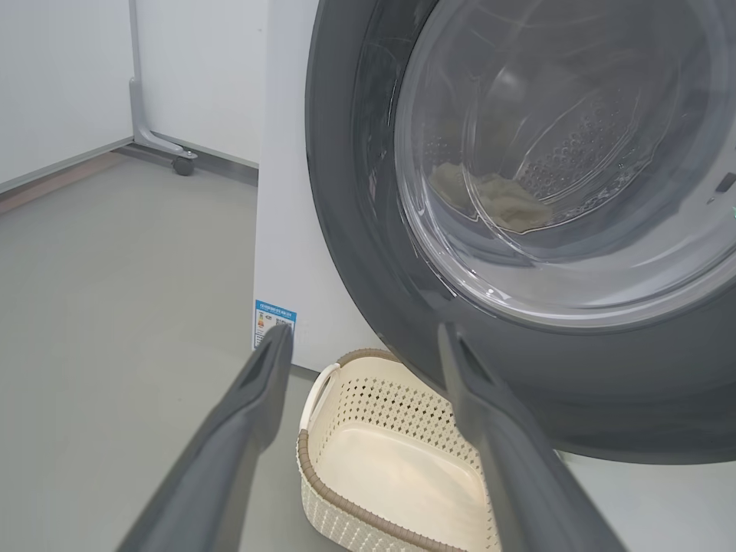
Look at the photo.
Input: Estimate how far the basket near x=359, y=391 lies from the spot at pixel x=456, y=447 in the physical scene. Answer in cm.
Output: approximately 14.2cm
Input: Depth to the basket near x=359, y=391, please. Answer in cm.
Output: approximately 50.5cm
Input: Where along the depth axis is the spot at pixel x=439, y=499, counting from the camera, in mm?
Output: approximately 470mm
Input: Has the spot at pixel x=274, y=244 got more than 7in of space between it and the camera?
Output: yes
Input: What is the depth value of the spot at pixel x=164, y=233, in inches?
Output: approximately 29.9in
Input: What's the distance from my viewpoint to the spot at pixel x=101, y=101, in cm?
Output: approximately 77.9cm
